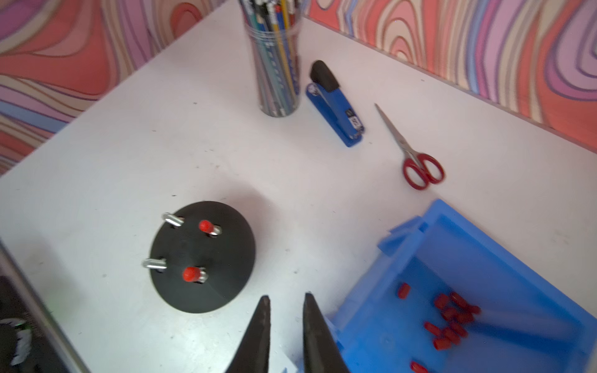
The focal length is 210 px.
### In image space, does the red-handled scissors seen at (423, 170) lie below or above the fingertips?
above

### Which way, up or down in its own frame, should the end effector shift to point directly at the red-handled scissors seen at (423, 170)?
down

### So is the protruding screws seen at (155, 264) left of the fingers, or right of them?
left

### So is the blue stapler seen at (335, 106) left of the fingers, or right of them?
right

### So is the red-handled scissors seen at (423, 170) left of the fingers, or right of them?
right

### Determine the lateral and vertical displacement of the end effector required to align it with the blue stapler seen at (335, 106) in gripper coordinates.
7.9 cm right, then 4.1 cm up

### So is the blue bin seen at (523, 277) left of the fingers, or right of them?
right

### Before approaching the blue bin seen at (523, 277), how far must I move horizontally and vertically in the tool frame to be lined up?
21.8 cm right, then 7.0 cm down

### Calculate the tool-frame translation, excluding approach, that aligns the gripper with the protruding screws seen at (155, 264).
12.5 cm left, then 6.0 cm down

